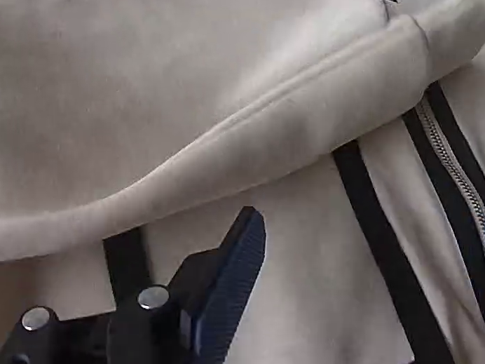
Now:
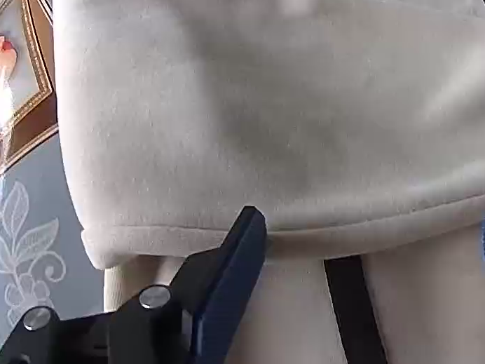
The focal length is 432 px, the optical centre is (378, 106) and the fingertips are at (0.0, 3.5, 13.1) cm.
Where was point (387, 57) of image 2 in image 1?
[198, 34]
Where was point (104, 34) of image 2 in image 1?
out of view
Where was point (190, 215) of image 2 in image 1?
out of view
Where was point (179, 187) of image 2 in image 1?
out of view
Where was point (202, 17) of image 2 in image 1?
out of view
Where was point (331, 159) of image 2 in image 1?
[106, 160]
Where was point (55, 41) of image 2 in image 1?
out of view
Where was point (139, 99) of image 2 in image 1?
out of view
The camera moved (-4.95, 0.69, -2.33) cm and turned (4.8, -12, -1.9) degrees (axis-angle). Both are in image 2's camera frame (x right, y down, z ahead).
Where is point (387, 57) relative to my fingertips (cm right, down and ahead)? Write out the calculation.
Same point in image 1: (198, 34)
Lens distortion: too large to triangulate
Depth by eye ≈ 23.0 cm
Right of the camera = (x - centre x) × depth / focal length = (387 - 378) × 23.0 / 432 = 0.5 cm
Down from the camera = (y - centre y) × depth / focal length = (57 - 106) × 23.0 / 432 = -2.6 cm
Offset = (right, down, depth) - fingertips = (0.5, -2.6, 23.0) - (0.0, 3.5, 13.1) = (0.5, -6.1, 9.9) cm
Between the fingers? no
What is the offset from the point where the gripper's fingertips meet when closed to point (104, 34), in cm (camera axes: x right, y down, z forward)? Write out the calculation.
Same point in image 1: out of view, so can't triangulate
Depth by eye ≈ 14.7 cm
Right of the camera ≈ -11.0 cm
Down from the camera ≈ -2.9 cm
Offset = (right, down, depth) - fingertips = (-11.0, -2.9, 14.7) - (0.0, 3.5, 13.1) = (-11.0, -6.4, 1.6) cm
Between the fingers? no
